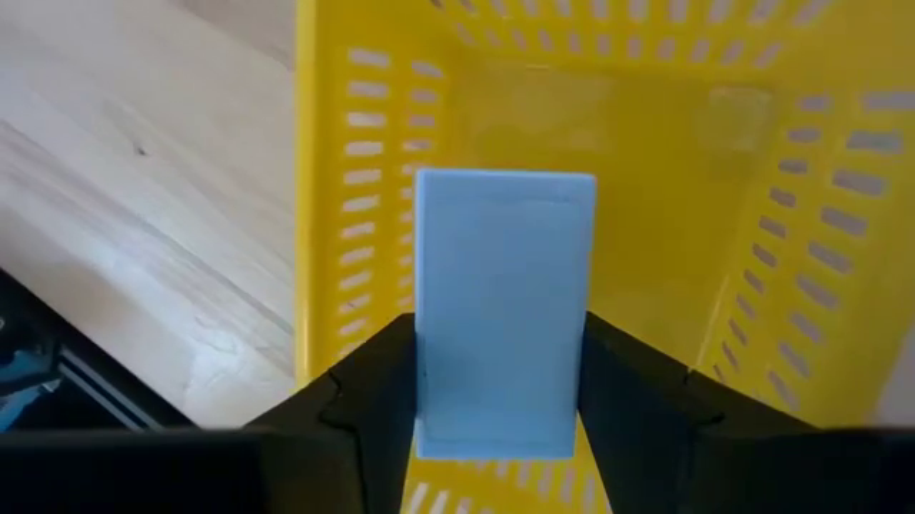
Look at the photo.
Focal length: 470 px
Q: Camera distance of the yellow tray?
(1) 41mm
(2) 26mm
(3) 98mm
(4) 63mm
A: (3)
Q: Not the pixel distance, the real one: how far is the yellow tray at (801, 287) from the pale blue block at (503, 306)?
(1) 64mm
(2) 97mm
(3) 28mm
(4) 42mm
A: (1)
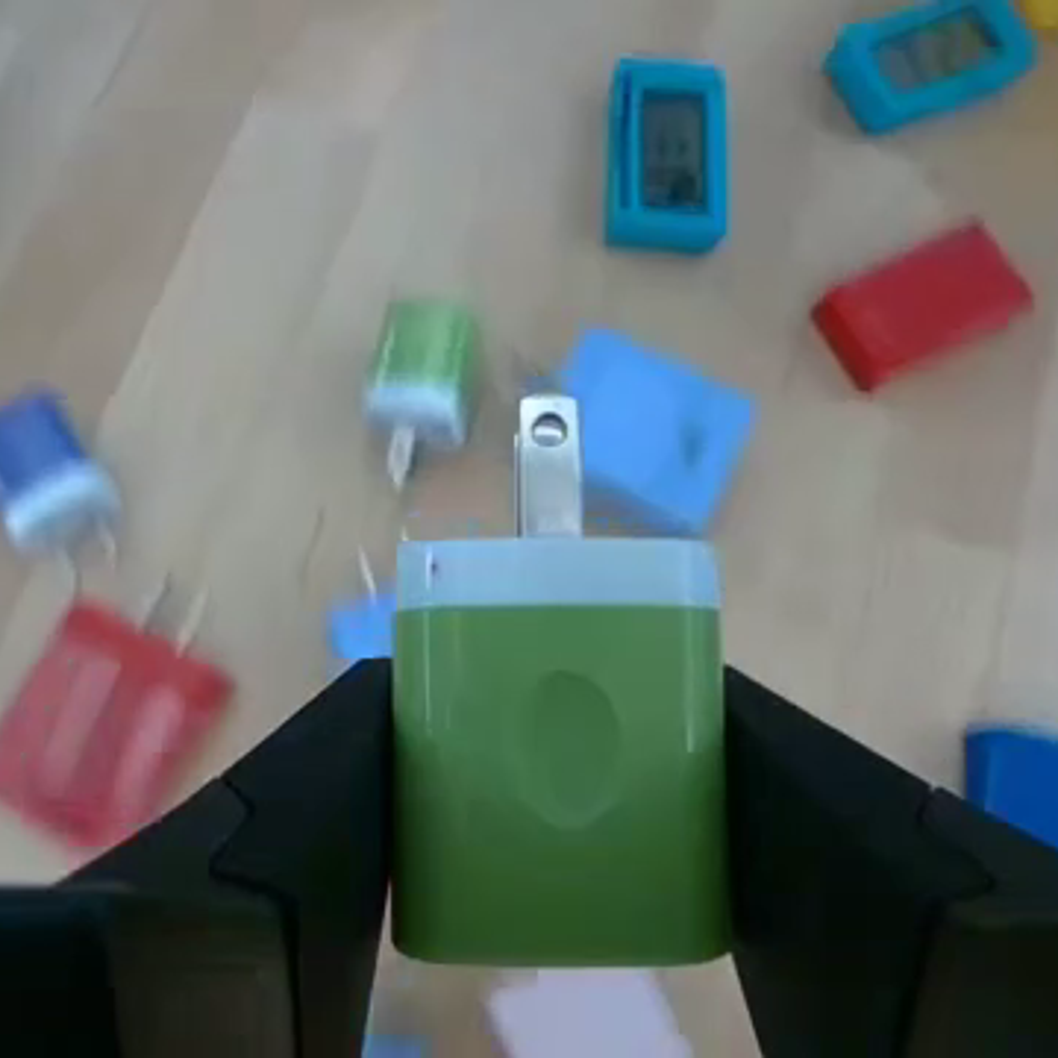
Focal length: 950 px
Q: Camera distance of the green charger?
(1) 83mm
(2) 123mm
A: (1)
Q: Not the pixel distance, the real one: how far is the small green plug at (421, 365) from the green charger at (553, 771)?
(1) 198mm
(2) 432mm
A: (1)
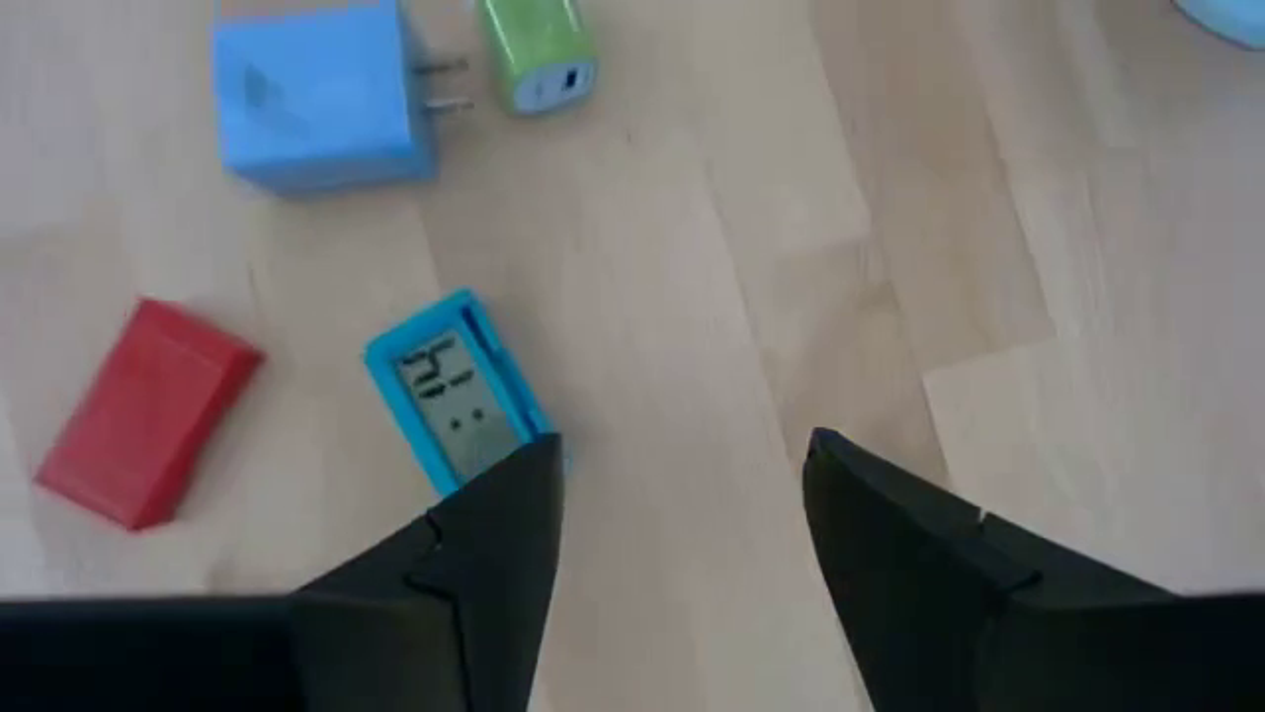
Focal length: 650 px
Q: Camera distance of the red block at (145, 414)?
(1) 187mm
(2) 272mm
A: (1)
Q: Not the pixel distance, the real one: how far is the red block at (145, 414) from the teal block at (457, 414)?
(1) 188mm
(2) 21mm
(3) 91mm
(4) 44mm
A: (3)
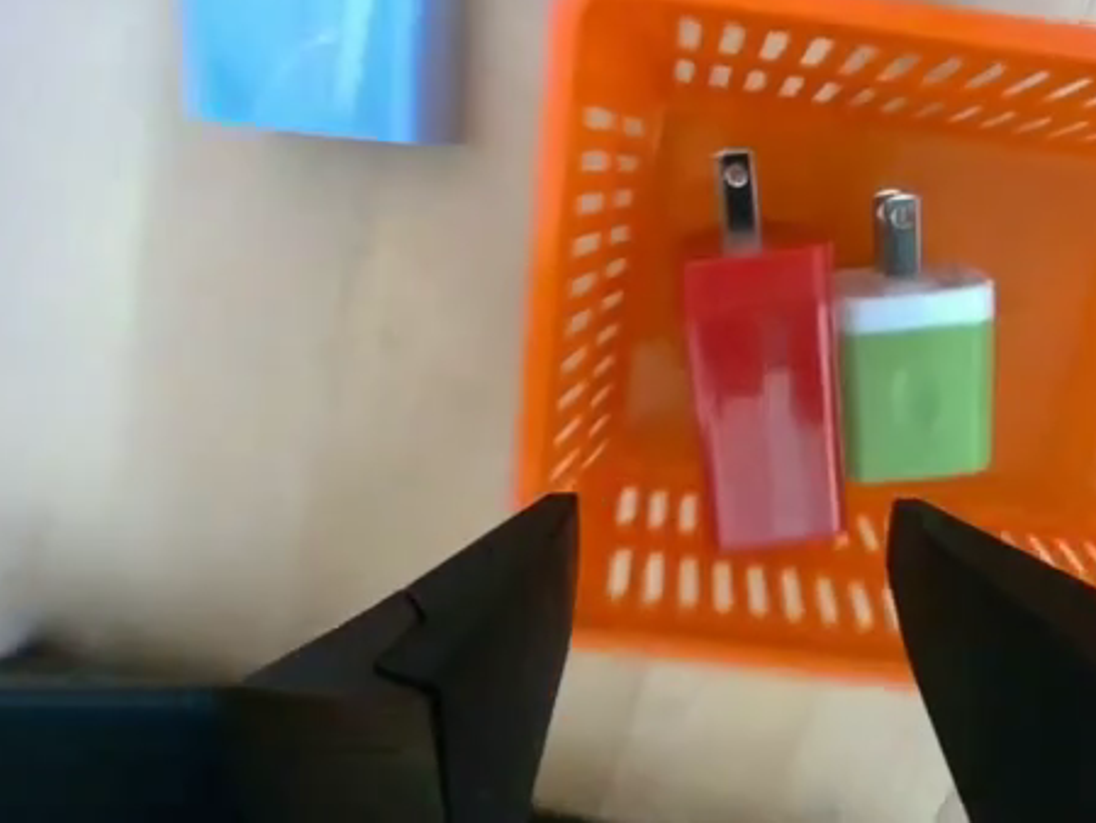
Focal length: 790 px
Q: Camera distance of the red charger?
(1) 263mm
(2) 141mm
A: (2)
